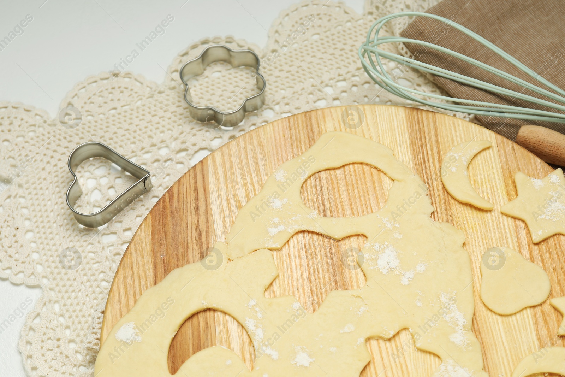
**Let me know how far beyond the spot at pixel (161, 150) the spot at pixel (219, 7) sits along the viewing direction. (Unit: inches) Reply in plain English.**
The depth of the spot at pixel (219, 7) minus the depth of the spot at pixel (161, 150) comes out to 2.9 inches.

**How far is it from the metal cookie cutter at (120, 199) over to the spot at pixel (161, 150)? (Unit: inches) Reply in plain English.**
The metal cookie cutter at (120, 199) and the spot at pixel (161, 150) sit about 2.2 inches from each other.

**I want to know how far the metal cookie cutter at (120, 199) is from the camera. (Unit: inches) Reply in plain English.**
The distance between the lens and the metal cookie cutter at (120, 199) is 16.9 inches.

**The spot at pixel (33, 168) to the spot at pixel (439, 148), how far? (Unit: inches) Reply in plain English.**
The spot at pixel (33, 168) and the spot at pixel (439, 148) are 10.8 inches apart.

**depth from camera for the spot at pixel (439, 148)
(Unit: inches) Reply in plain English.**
The spot at pixel (439, 148) appears at a camera distance of 17.0 inches.

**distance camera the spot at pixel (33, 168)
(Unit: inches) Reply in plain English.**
From where the picture was taken, the spot at pixel (33, 168) is about 17.8 inches away.

